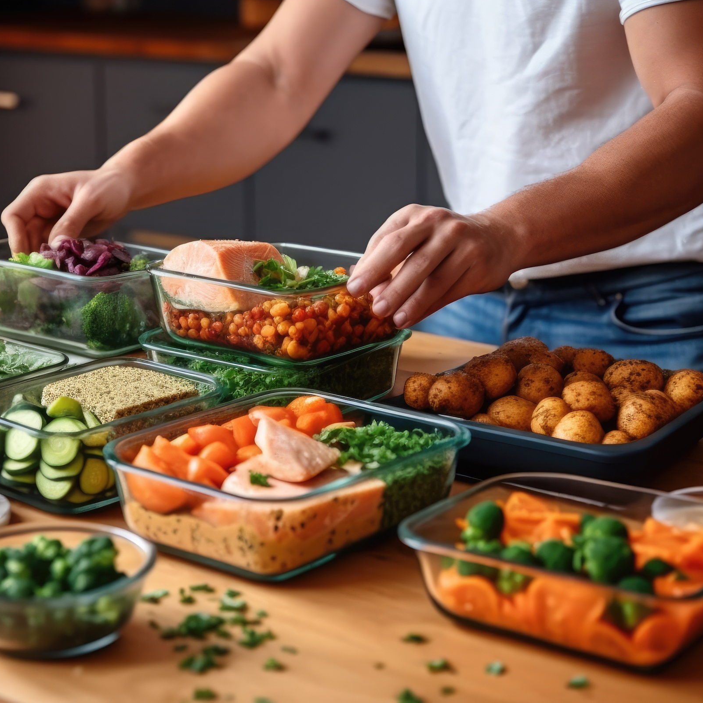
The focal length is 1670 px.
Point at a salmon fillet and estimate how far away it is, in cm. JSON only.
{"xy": [218, 269], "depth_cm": 146.6}
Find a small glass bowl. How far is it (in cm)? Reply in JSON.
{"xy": [52, 613], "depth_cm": 108.2}
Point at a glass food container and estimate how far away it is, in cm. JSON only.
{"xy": [579, 595], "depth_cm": 107.9}
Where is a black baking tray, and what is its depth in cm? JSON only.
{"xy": [580, 454], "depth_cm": 128.8}
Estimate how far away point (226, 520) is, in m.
1.177
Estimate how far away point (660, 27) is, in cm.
150.2
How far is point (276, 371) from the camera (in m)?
1.435
